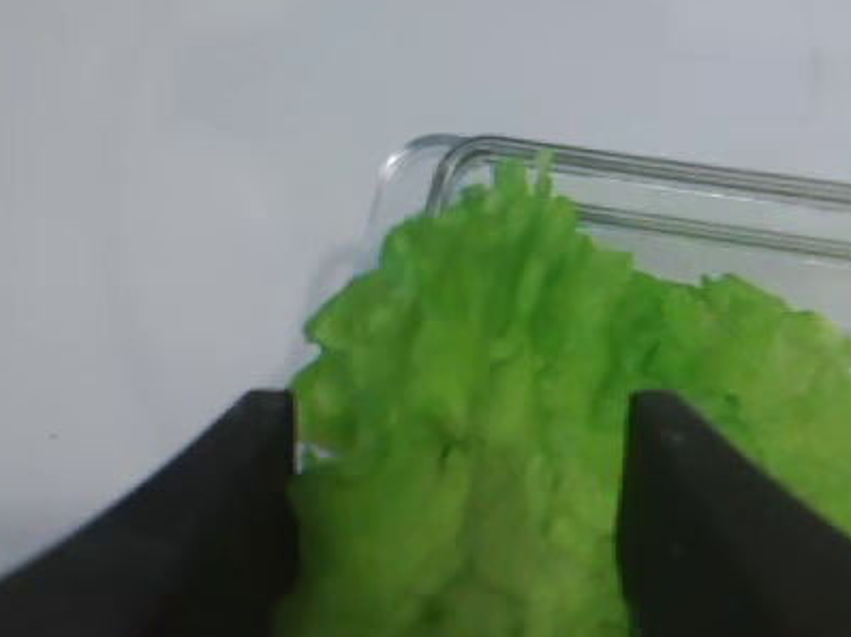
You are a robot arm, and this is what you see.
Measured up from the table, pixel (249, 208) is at 0.000 meters.
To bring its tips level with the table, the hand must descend 0.107 meters.
